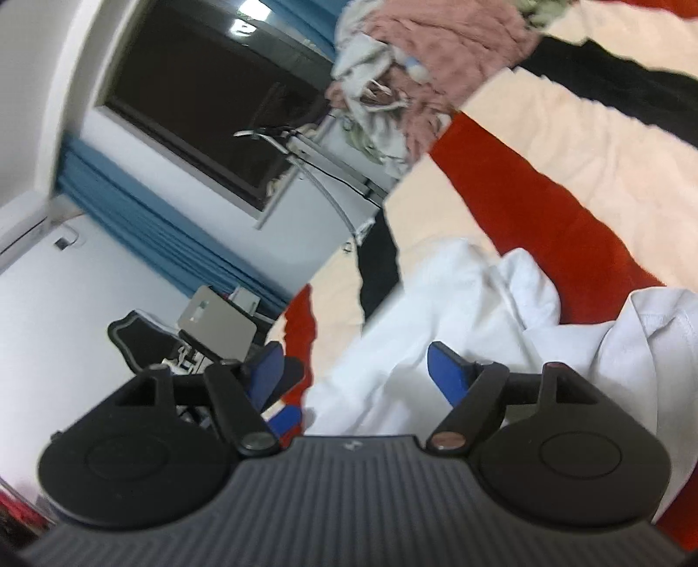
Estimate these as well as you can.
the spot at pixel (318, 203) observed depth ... 67.8 inches.
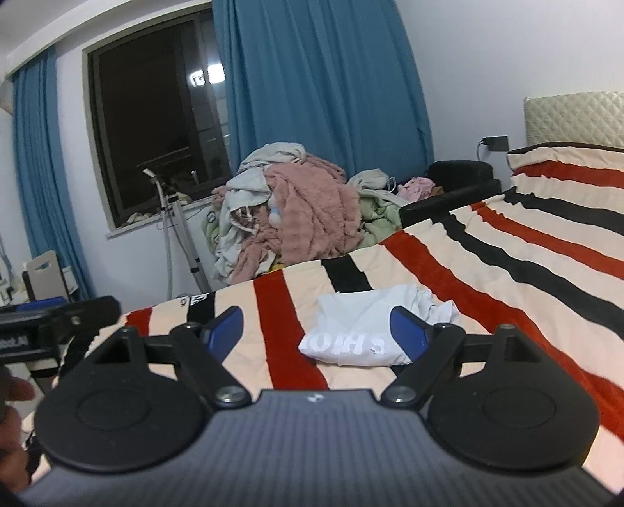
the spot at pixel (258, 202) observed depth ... 53.6 inches.
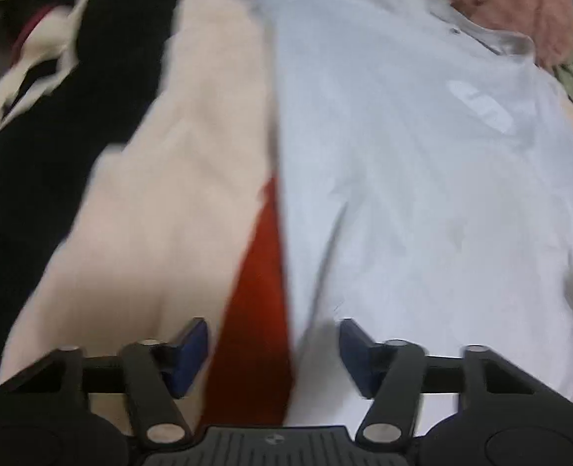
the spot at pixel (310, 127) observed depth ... 10.0 inches.
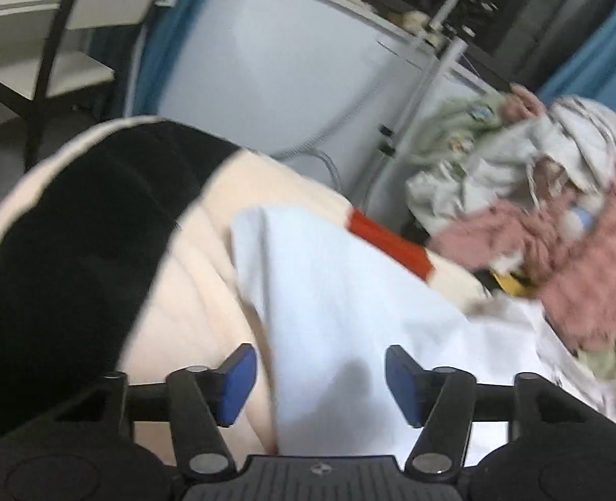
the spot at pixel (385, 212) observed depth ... 50.0 inches.
